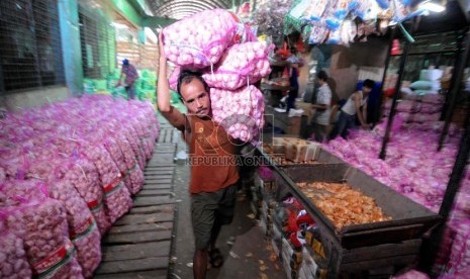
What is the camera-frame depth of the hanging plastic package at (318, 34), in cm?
371.2
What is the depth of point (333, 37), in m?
3.346
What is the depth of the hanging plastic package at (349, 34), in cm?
327.5
